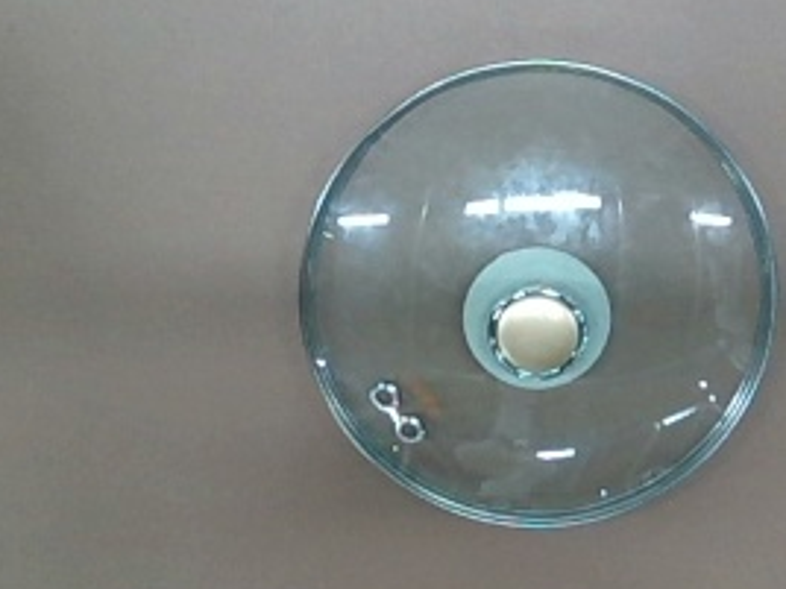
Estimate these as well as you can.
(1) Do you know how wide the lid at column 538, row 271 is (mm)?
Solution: 236 mm.
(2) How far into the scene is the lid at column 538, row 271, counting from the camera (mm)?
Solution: 536 mm.
